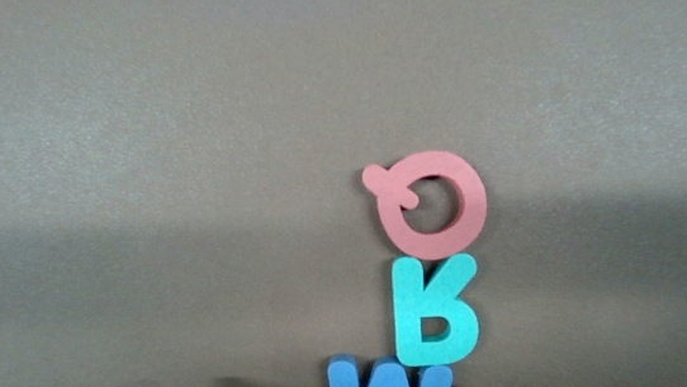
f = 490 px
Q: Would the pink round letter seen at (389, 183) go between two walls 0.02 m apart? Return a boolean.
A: False
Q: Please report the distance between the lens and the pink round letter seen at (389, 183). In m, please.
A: It's 0.146 m away.
